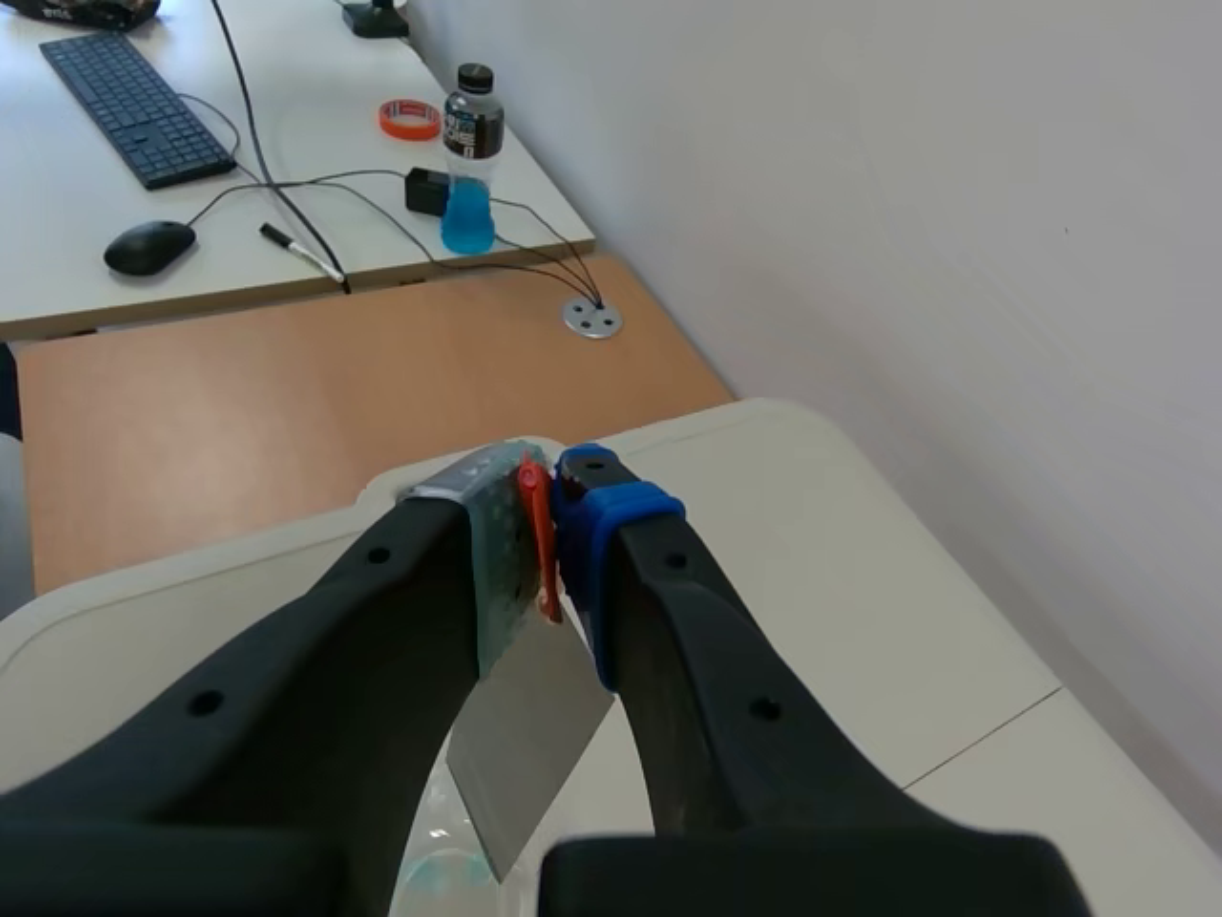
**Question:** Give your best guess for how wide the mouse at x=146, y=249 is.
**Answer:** I'd put it at 5.7 centimeters.

